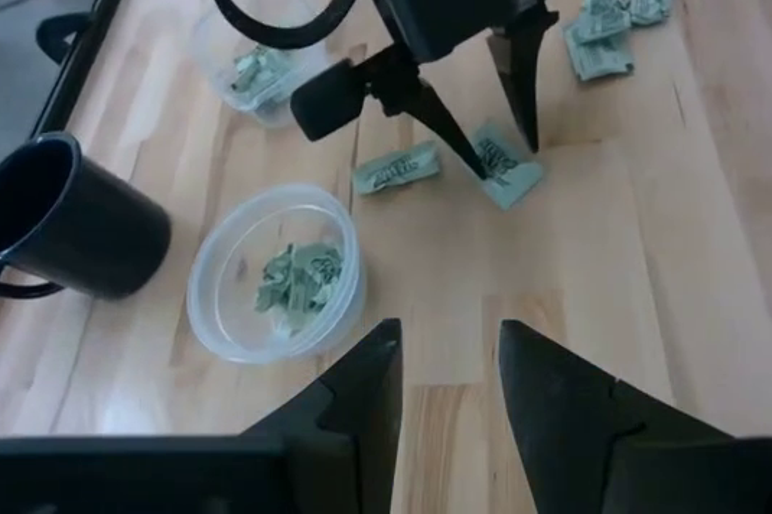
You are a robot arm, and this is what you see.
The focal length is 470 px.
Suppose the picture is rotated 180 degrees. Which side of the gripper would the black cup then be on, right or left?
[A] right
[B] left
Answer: A
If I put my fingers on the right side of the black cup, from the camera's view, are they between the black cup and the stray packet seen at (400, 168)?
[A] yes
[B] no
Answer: A
